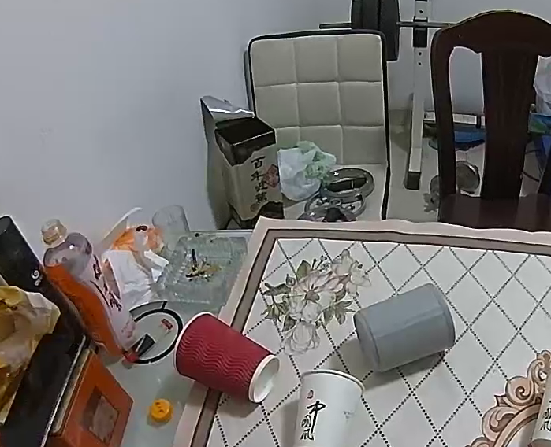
<question>Distance of the point at (x=370, y=249) from the lens (cm)? Number only.</question>
<answer>73.9</answer>
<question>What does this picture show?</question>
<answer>It shows several cups on a patterned tablecloth, with a cluttered side surface and chairs nearby.</answer>
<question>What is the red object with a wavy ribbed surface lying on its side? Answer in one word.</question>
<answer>Cup</answer>
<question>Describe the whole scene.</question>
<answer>A table covered with a floral, diamond-patterned cloth holds a grey cylindrical cup on its side, a tipped red cup and a white cup with dark writing. To the left is a cluttered surface with a bottle, a clear glass, a glass tray and an orange box. Behind the table are a pale padded chair with items on it, a dark wooden chair and what looks like a barbell on a rack.</answer>
